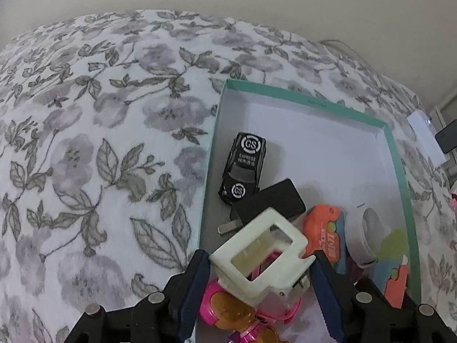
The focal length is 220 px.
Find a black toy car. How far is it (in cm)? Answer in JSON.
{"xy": [244, 165], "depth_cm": 18.8}
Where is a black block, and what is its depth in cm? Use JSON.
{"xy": [270, 202], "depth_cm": 16.8}
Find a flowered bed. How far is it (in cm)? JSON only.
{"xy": [77, 165], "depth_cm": 17.7}
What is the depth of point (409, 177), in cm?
28.9
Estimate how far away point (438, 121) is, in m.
0.437
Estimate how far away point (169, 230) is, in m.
0.183
